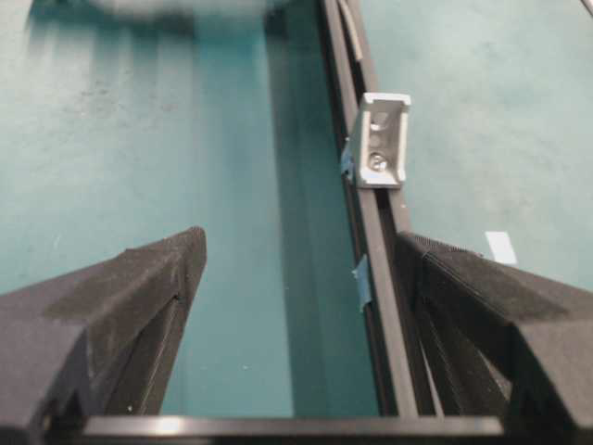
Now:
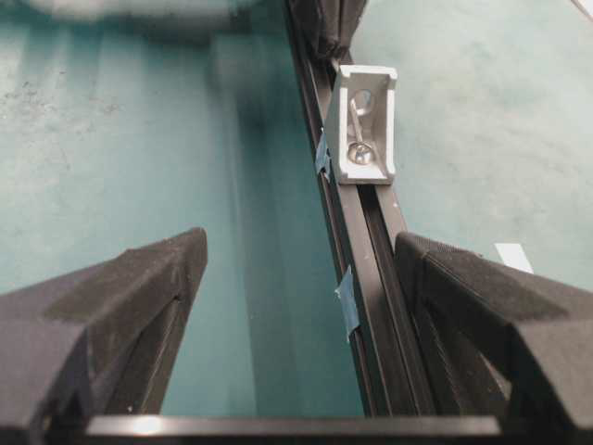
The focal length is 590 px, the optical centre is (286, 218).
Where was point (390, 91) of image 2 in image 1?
[404, 114]
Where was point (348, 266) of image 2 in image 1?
[364, 254]
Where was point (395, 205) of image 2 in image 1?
[403, 206]
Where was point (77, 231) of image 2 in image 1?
[148, 215]
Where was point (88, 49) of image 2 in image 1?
[147, 49]
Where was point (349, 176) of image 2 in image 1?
[367, 182]
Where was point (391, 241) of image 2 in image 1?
[398, 237]
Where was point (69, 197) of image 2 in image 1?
[140, 186]
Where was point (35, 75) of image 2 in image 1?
[104, 75]
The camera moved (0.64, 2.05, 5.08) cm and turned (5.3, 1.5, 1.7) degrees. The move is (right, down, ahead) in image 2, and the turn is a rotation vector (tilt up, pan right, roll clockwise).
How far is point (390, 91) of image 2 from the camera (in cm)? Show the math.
Same point in image 1: (404, 114)
Lens distortion: small
Corrected for the turn = (404, 114) rotated by (-5.3, -1.5, -1.7) degrees = (384, 167)
Shift in y = 167 − 91 = 76 px
Pixels from centre = 167 − 218 = -51 px
Depth = (focal length × move down − pixels from centre × move ahead) / shift = (590 × 2.05 − (-51) × 5.08) / 76 = (1209.5 − (-259.08)) / 76 = 1468.58 / 76 = 19.3 cm
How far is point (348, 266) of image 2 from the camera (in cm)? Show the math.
Same point in image 1: (364, 254)
Lens distortion: small
Corrected for the turn = (364, 254) rotated by (-5.3, -1.5, -1.7) degrees = (351, 307)
Shift in y = 307 − 266 = 41 px
Pixels from centre = 307 − 218 = 89 px
Depth = (focal length × move down − pixels from centre × move ahead) / shift = (590 × 2.05 − 89 × 5.08) / 41 = (1209.5 − 452.12) / 41 = 757.38 / 41 = 18.5 cm
